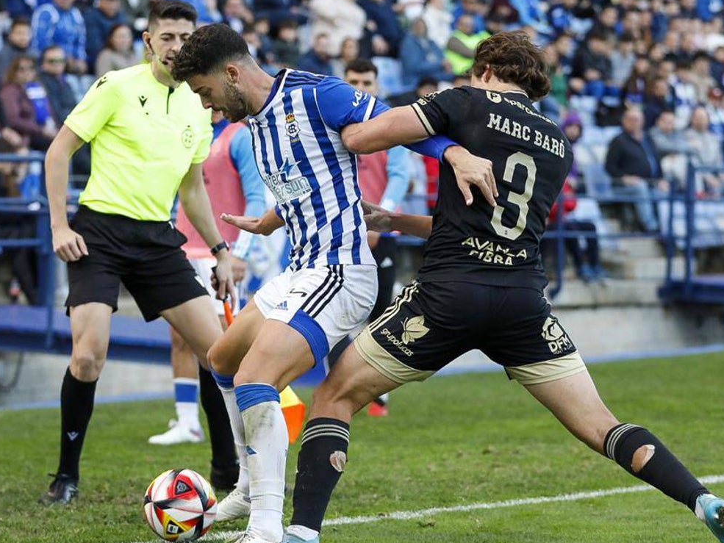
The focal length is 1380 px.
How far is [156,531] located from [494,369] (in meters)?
8.32

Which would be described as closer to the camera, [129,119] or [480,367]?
[129,119]

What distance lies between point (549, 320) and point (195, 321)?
2.19 m

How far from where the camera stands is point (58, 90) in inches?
551

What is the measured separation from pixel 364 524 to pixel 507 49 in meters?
2.17

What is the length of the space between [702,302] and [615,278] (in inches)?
43.6

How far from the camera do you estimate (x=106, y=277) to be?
22.0 feet

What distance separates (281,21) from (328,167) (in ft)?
41.4

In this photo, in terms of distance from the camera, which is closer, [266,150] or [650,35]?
[266,150]

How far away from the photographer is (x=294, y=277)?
5321 mm

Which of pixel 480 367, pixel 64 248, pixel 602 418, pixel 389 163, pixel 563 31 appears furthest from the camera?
pixel 563 31

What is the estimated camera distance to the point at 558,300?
15.9 meters

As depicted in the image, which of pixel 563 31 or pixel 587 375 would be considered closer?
pixel 587 375

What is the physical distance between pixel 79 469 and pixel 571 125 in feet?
37.0

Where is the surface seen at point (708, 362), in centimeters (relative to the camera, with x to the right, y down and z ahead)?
(344, 91, 1382)

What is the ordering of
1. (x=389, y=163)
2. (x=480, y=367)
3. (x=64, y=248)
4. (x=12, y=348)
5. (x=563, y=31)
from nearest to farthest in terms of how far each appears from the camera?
(x=64, y=248) < (x=389, y=163) < (x=12, y=348) < (x=480, y=367) < (x=563, y=31)

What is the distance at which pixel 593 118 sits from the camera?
67.8 feet

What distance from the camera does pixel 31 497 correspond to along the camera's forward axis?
6.81 metres

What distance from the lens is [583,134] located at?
19.6m

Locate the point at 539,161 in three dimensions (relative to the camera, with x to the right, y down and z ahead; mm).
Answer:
(655, -408, 5129)

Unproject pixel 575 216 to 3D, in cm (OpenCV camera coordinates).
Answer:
(266, -69, 1729)

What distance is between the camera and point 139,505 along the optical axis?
6.58 meters

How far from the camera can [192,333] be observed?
683cm
